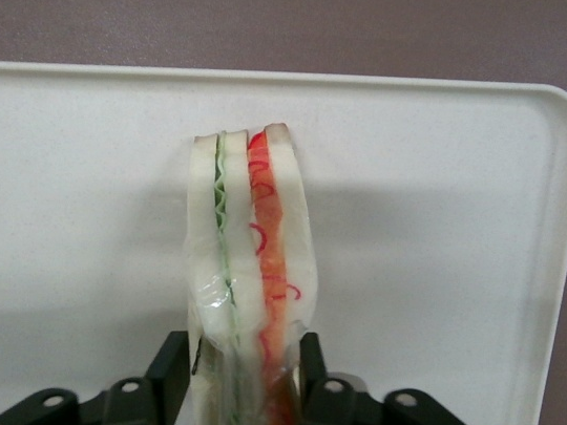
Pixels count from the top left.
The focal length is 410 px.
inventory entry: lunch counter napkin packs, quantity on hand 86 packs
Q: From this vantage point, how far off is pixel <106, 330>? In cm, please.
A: Approximately 21 cm
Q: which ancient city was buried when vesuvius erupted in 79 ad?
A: pompeii
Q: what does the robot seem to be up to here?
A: it seems to be gripping a wrapped sandwich to pick it up or put it down.
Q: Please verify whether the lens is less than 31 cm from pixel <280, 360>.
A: Yep
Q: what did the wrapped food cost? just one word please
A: unknown
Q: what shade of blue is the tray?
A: the tray isn't blue, it's white.
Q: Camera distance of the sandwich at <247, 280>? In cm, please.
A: Approximately 15 cm
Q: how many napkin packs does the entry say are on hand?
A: 86 packs
